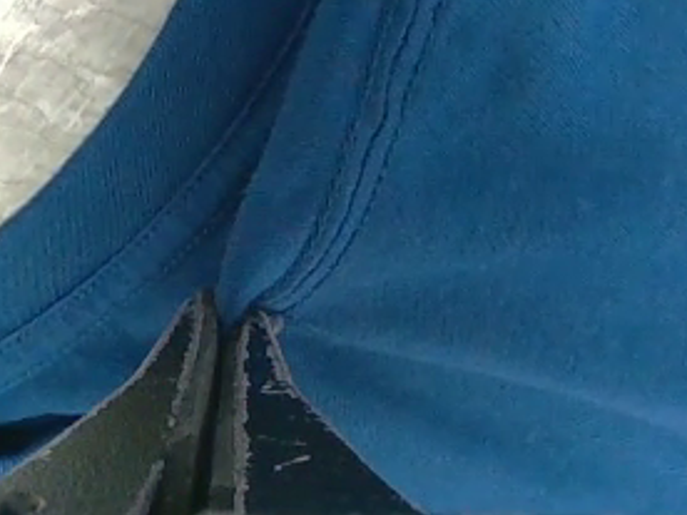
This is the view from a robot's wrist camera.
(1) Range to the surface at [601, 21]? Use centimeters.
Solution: Around 15.5cm.
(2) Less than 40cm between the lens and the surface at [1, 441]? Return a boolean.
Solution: True
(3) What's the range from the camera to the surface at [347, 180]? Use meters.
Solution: Around 0.150m.
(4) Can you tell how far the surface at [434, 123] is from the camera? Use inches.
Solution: Around 6.0in.
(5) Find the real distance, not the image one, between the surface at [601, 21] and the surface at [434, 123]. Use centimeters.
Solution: Around 3.1cm.
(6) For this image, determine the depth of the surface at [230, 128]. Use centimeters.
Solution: Around 15.9cm.
